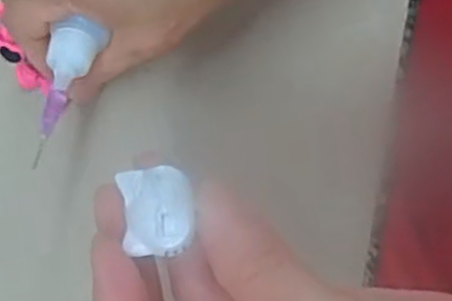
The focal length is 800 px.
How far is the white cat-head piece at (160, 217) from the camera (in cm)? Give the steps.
Endpoints: (158, 165), (157, 257)
True span ≈ 2.6 cm
Span in the image = √((158 - 157)² + (257 - 165)²) = 92 px
Depth = focal length × true span / span in the image = 800 × 2.6 / 92 = 22.6 cm
